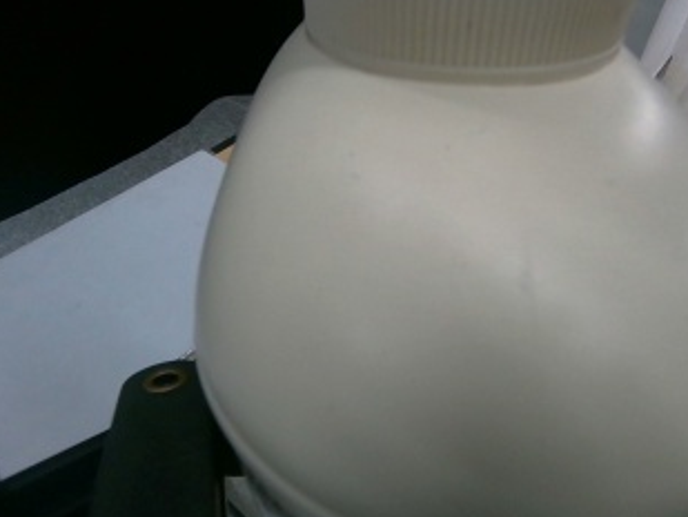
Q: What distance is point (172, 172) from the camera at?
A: 473 mm
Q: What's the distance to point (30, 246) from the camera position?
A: 414 mm
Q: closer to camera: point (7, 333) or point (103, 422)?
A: point (103, 422)
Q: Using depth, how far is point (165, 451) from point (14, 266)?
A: 406 mm
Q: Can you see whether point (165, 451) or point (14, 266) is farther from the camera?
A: point (14, 266)
